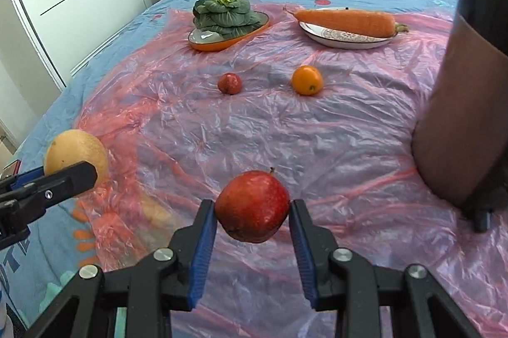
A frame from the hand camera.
If the arm carries something sideways from the carrot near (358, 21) to the red apple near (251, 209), which direction does it move across the picture, left or right?
=> left
If you numbered the red apple and the carrot from left to right, which would get number 1: the red apple or the carrot?
=> the red apple
If you cropped rows off the bottom of the photo one at a time, which of the red apple or the carrot would disappear first?
=> the red apple
Which statement about distance from the camera is false: the orange near (306, 79) is nearer or the red apple is nearer?
=> the orange is nearer
